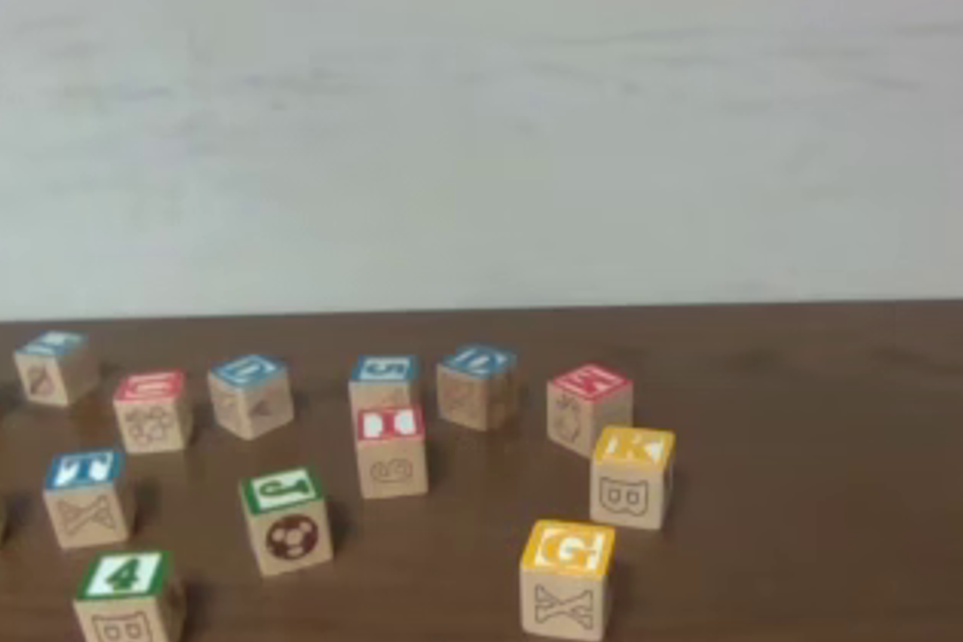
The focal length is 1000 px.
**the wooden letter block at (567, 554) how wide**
A gripper closing on the wooden letter block at (567, 554) needs an opening of about 30 millimeters.

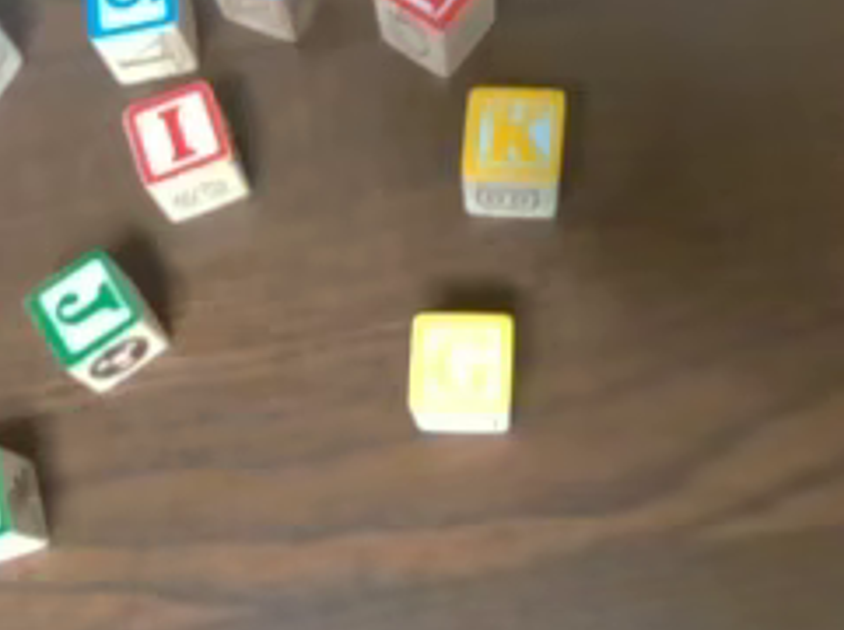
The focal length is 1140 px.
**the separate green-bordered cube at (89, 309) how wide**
A gripper closing on the separate green-bordered cube at (89, 309) needs an opening of about 32 millimeters.

